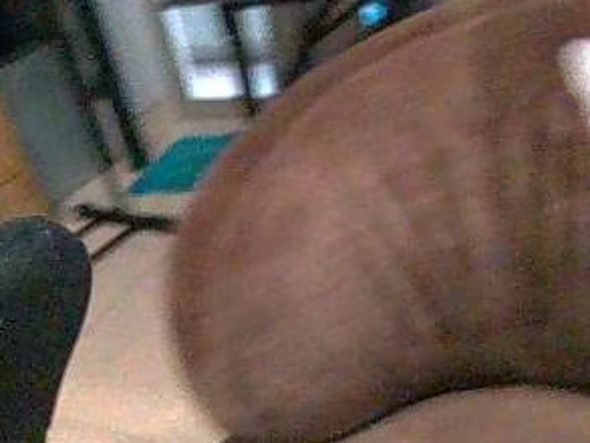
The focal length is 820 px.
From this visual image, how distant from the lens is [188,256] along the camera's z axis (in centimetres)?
75.0

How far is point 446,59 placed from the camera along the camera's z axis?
2.464 feet

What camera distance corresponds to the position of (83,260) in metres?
0.11

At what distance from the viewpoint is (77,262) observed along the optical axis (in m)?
0.10

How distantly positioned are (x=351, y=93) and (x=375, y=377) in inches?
10.46

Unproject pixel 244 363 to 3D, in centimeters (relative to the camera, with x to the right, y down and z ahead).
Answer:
(-4.5, 12.7, 73.9)

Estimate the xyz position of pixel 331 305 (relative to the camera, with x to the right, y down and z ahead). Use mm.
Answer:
(33, 75, 746)

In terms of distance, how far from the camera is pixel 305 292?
73.8 cm

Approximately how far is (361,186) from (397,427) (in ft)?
0.76

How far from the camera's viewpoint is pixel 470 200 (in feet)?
2.43

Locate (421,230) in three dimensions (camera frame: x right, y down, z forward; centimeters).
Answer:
(11.5, 0.8, 75.0)

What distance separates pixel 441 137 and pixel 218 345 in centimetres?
27.2

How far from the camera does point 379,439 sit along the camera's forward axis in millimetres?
771

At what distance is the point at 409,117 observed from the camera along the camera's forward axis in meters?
0.75

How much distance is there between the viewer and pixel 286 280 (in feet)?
2.40

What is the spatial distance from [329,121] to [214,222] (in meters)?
0.14

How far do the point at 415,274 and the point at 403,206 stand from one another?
6.4 centimetres
